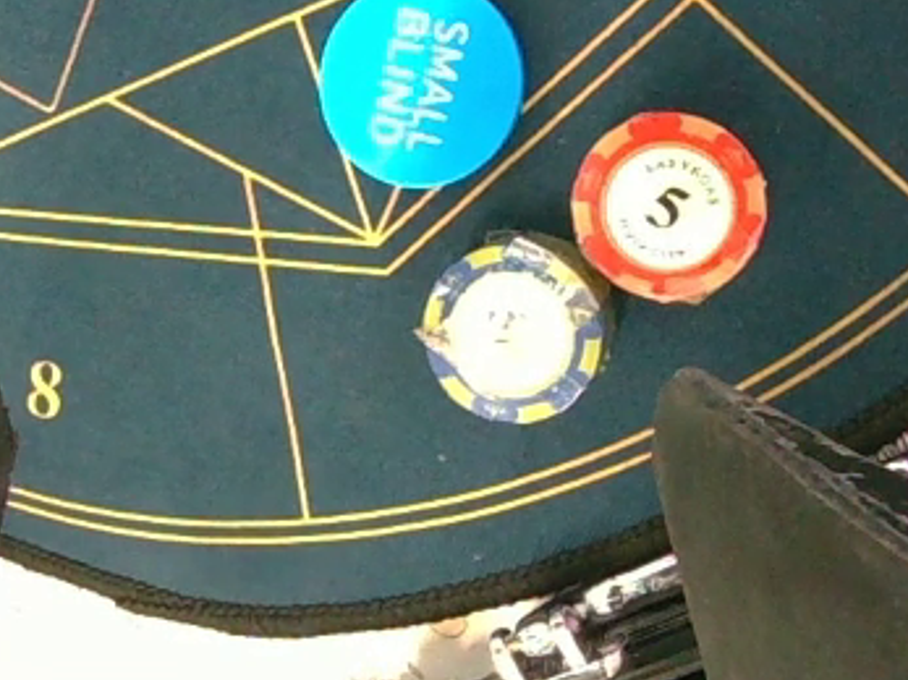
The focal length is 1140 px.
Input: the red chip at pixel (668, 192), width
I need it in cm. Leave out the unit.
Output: 4.0
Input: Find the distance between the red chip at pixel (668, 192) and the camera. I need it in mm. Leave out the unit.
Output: 241
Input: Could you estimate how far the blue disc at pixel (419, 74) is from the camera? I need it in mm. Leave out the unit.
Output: 269
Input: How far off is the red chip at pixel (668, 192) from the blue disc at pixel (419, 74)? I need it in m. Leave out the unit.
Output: 0.065
